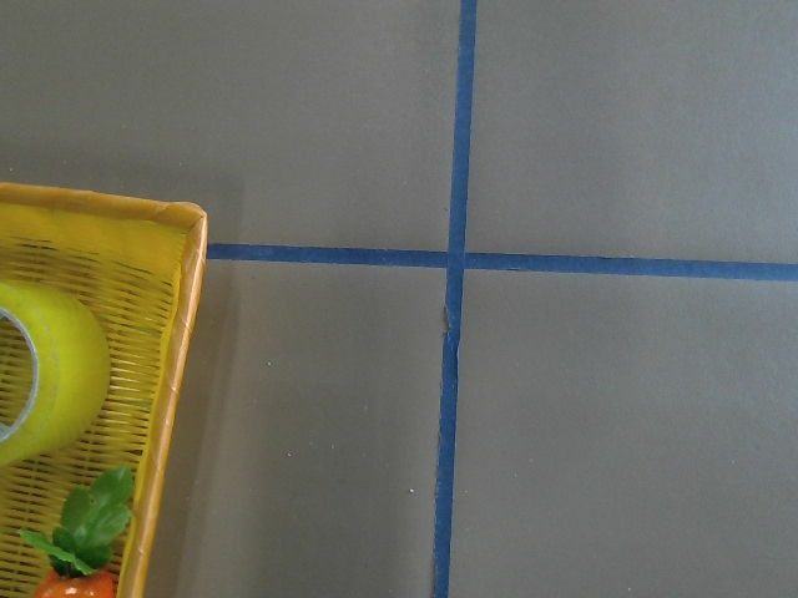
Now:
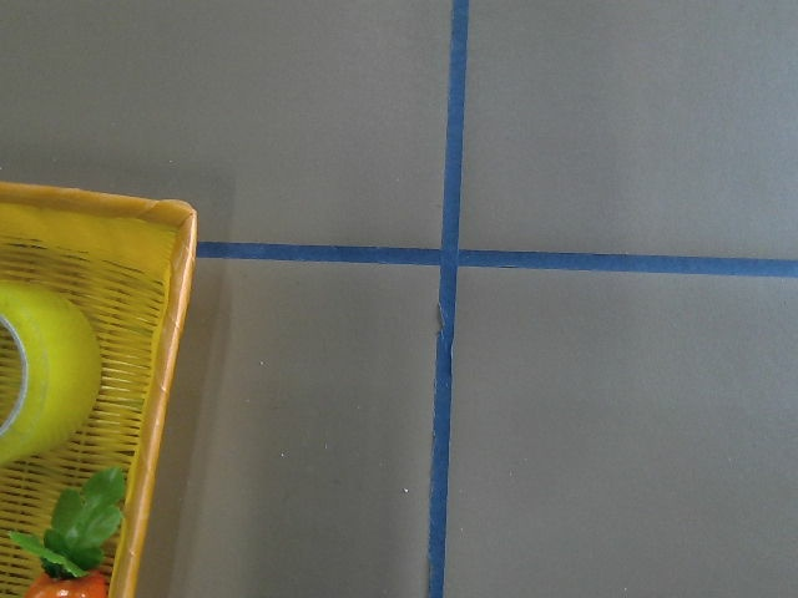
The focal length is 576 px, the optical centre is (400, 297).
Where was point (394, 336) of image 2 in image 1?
[401, 338]
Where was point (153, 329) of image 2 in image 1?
[162, 330]
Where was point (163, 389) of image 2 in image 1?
[174, 389]
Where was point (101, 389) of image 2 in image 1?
[110, 389]
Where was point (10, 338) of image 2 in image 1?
[21, 338]
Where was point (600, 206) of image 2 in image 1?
[605, 210]
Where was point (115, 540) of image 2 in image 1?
[123, 538]
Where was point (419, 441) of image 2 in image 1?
[425, 442]
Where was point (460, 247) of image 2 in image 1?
[467, 250]
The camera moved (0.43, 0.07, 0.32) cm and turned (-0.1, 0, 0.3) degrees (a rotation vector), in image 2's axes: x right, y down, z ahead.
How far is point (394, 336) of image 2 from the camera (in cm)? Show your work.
Same point in image 1: (401, 338)
Lens distortion: small
With the camera's turn undone = (401, 338) rotated by (0.1, 0, -0.3) degrees = (401, 337)
Disparity in x = 401 - 394 = 7 px, too small to triangulate
Depth by eye: about 35.3 cm
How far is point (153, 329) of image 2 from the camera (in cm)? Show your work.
Same point in image 1: (162, 330)
Lens distortion: small
With the camera's turn undone = (162, 330) rotated by (0.1, 0, -0.3) degrees = (162, 330)
Disparity in x = 162 - 153 = 9 px, too small to triangulate
Depth by eye: about 35.8 cm
